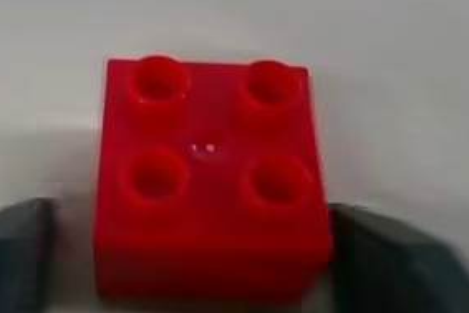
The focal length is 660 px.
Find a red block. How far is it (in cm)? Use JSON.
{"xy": [214, 179], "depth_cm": 8.7}
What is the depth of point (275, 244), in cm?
8.3
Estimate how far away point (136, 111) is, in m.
0.094
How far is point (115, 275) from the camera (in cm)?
9.2
